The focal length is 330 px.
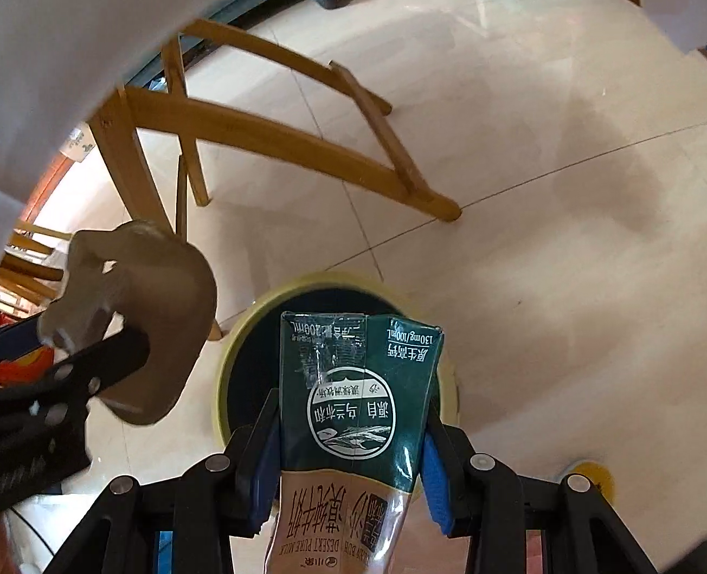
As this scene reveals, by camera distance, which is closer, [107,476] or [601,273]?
[601,273]

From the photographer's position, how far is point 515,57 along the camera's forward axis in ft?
2.108

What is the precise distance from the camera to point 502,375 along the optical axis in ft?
1.464

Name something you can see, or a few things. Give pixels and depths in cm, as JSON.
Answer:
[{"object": "bin", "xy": [247, 327], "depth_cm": 32.2}, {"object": "milk carton", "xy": [355, 424], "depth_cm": 9.3}]

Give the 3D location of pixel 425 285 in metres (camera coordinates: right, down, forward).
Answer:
(0.117, -0.004, 0.535)

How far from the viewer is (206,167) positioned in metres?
0.858

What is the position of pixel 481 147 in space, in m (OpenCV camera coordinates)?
(0.251, -0.281, 0.587)

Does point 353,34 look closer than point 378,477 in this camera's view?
No

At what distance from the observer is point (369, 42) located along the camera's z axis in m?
0.837

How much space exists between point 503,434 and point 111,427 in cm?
96.4

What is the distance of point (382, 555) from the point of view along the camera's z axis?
0.082 metres

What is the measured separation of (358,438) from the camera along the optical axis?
9.2 cm

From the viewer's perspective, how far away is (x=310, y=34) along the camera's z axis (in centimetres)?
98.2

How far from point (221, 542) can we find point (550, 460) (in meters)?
0.496

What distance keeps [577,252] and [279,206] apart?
0.587 meters

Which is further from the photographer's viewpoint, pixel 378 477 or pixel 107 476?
pixel 107 476

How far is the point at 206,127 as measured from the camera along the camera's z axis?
0.853 ft

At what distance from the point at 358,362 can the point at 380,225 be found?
519 mm
